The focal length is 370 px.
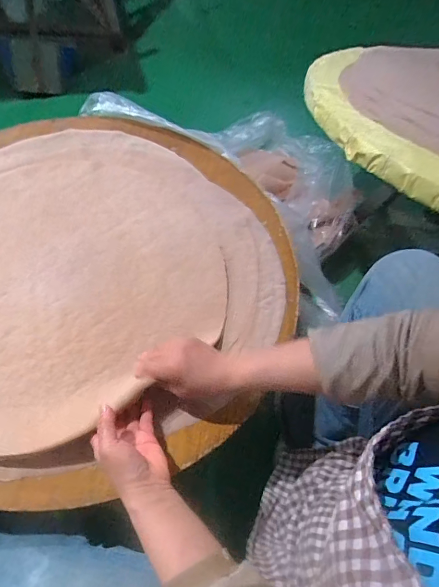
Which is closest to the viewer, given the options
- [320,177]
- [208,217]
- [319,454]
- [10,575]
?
[10,575]

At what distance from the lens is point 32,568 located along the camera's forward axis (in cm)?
37.0

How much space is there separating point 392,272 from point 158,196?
41.8cm

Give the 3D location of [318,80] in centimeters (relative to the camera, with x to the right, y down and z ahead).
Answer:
(19.4, -42.7, 85.5)

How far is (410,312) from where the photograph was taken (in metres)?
0.42

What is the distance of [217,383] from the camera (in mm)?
454

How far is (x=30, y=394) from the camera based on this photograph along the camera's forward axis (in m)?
0.46

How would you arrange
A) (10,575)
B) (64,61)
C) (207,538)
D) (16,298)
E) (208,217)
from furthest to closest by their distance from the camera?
(64,61), (208,217), (16,298), (10,575), (207,538)

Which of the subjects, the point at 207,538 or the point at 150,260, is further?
the point at 150,260

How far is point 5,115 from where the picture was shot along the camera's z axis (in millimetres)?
1261

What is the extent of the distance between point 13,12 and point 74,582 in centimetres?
189.4

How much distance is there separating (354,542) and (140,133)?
2.601ft

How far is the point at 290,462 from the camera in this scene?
629 mm

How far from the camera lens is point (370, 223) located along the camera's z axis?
111.5 cm

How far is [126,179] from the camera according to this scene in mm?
720

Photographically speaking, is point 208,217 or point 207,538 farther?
point 208,217

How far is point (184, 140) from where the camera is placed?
2.681 feet

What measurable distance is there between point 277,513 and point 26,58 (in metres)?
1.57

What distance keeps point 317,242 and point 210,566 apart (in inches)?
31.21

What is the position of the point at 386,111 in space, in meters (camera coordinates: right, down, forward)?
(0.288, -0.310, 0.741)

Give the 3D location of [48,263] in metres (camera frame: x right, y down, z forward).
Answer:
(-0.283, -0.045, 0.588)

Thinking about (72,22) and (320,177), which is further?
(72,22)

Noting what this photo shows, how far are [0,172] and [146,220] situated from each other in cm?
29.5
